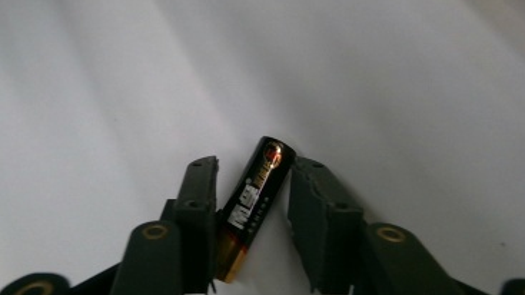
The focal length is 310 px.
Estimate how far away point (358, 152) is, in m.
0.112
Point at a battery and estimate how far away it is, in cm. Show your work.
Position in the image: (255, 205)
Opposite edges: (229, 199), (263, 217)
Size in pixels = √((263 − 229)² + (217 − 199)²) = 38 px
True size ≈ 1.4 cm
Distance = focal length × true size ÷ size in pixels = 310 × 1.4 ÷ 38 = 11.4 cm
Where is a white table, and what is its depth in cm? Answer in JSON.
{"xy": [63, 95], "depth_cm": 13.7}
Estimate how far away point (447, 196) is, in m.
0.104
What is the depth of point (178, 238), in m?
0.068
